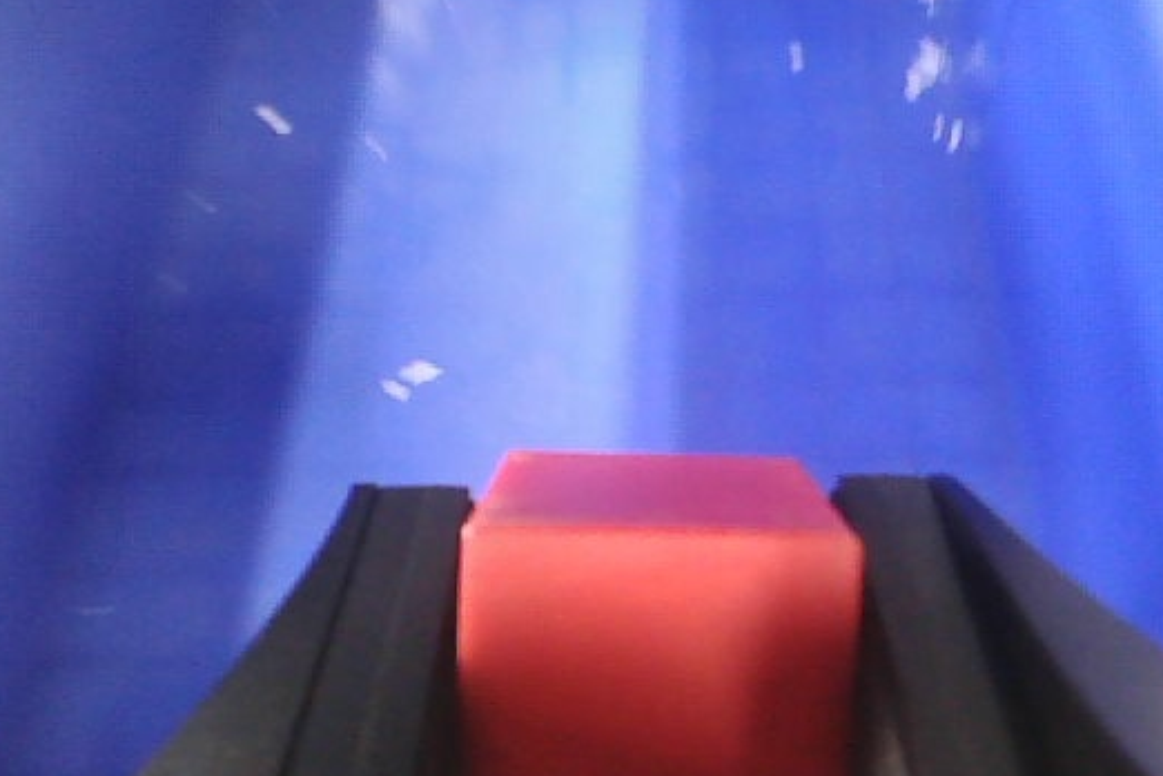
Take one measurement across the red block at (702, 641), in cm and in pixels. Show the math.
Real span ≈ 3.3 cm
Endpoints: (460, 641), (856, 641)
Span in pixels = 856 - 460 = 396 px
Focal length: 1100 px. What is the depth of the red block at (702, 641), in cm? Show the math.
Depth = focal length · real span / span in pixels = 1100 · 3.3 / 396 = 9.2 cm
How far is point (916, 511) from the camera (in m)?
0.10
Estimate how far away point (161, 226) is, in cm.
43.4
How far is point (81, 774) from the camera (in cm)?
33.5
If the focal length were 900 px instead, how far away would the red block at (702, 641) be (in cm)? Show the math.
Depth = focal length · real span / span in pixels = 900 · 3.3 / 396 = 7.5 cm
